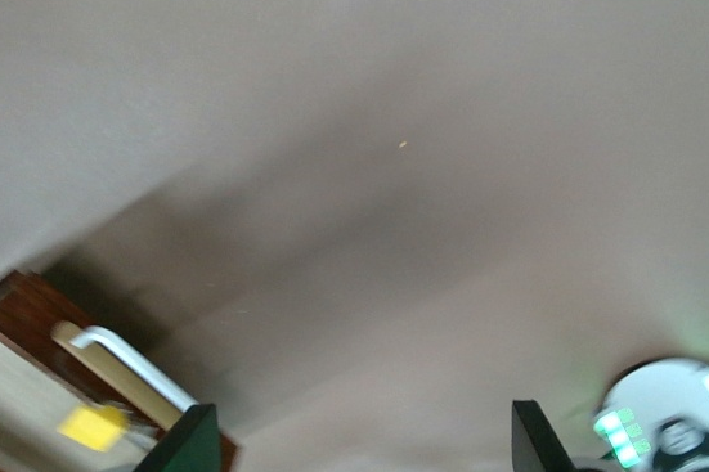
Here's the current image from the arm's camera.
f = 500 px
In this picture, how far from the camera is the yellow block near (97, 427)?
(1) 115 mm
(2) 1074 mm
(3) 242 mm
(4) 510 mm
(4)
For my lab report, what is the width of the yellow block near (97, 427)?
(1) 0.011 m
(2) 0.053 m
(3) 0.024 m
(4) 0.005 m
(2)
